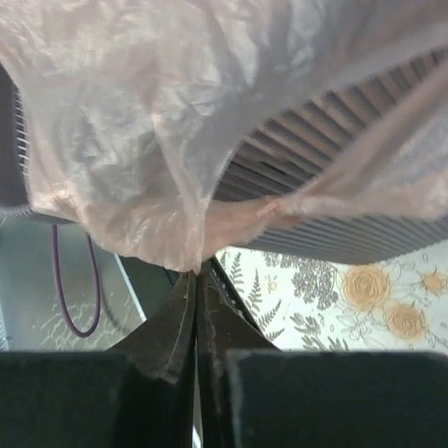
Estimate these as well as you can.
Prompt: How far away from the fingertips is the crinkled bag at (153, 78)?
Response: Approx. 7.4 cm

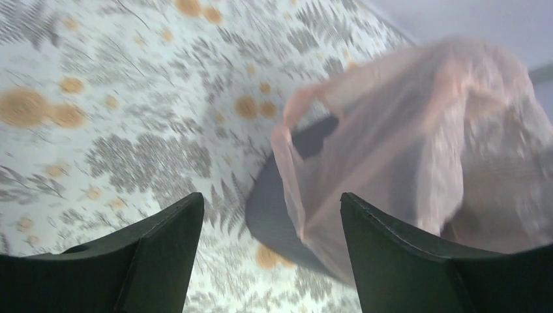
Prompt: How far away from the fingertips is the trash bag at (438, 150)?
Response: Approx. 11.1 cm

